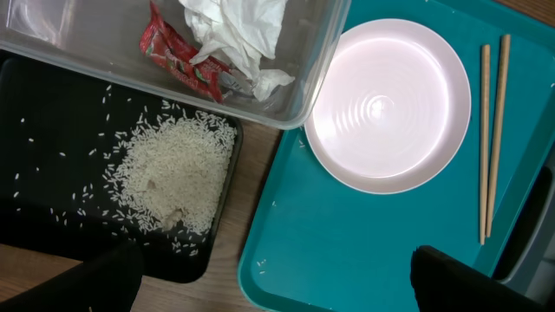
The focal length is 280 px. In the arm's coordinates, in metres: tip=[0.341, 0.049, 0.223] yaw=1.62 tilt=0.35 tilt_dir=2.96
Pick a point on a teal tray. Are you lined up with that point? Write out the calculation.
Teal tray: at (336, 237)
Going straight down, the gripper lands at: (261, 163)
Gap right in the image ~ 0.090 m
Gap up in the image ~ -0.089 m
Image right, in the arm's axes = (cos(yaw), sin(yaw)) = (cos(1.62), sin(1.62)) = (-0.049, 0.999)
Image up, in the arm's axes = (-sin(yaw), cos(yaw)) = (-0.999, -0.049)
Move = gap right * image right + gap up * image up = 0.090 * (-0.049, 0.999) + (-0.089) * (-0.999, -0.049) = (0.085, 0.094) m
Target = tip + move = (0.341, 0.049) + (0.085, 0.094) = (0.426, 0.143) m
Distance to move = sqrt(0.085**2 + 0.094**2) = 0.127 m
Lined up (within 0.02 m)? 0.127 >= 0.02, so no
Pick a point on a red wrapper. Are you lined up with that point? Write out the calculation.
Red wrapper: at (165, 47)
Going straight down, the gripper lands at: (261, 163)
Gap right in the image ~ -0.089 m
Gap up in the image ~ 0.112 m
Image right, in the arm's axes = (cos(yaw), sin(yaw)) = (cos(1.62), sin(1.62)) = (-0.049, 0.999)
Image up, in the arm's axes = (-sin(yaw), cos(yaw)) = (-0.999, -0.049)
Move = gap right * image right + gap up * image up = -0.089 * (-0.049, 0.999) + 0.112 * (-0.999, -0.049) = (-0.108, -0.094) m
Target = tip + move = (0.341, 0.049) + (-0.108, -0.094) = (0.233, -0.045) m
Distance to move = sqrt((-0.108)**2 + (-0.094)**2) = 0.143 m
Lined up (within 0.02 m)? 0.143 >= 0.02, so no
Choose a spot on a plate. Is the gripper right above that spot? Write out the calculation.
Plate: at (386, 125)
Going straight down, the gripper lands at: (261, 163)
Gap right in the image ~ 0.142 m
Gap up in the image ~ 0.046 m
Image right, in the arm's axes = (cos(yaw), sin(yaw)) = (cos(1.62), sin(1.62)) = (-0.049, 0.999)
Image up, in the arm's axes = (-sin(yaw), cos(yaw)) = (-0.999, -0.049)
Move = gap right * image right + gap up * image up = 0.142 * (-0.049, 0.999) + 0.046 * (-0.999, -0.049) = (-0.053, 0.140) m
Target = tip + move = (0.341, 0.049) + (-0.053, 0.140) = (0.288, 0.189) m
Distance to move = sqrt((-0.053)**2 + 0.140**2) = 0.150 m
Lined up (within 0.02 m)? 0.150 >= 0.02, so no
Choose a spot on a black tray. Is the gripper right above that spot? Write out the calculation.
Black tray: at (50, 95)
Going straight down, the gripper lands at: (261, 163)
Gap right in the image ~ -0.223 m
Gap up in the image ~ 0.072 m
Image right, in the arm's axes = (cos(yaw), sin(yaw)) = (cos(1.62), sin(1.62)) = (-0.049, 0.999)
Image up, in the arm's axes = (-sin(yaw), cos(yaw)) = (-0.999, -0.049)
Move = gap right * image right + gap up * image up = -0.223 * (-0.049, 0.999) + 0.072 * (-0.999, -0.049) = (-0.061, -0.226) m
Target = tip + move = (0.341, 0.049) + (-0.061, -0.226) = (0.280, -0.177) m
Distance to move = sqrt((-0.061)**2 + (-0.226)**2) = 0.234 m
Lined up (within 0.02 m)? 0.234 >= 0.02, so no
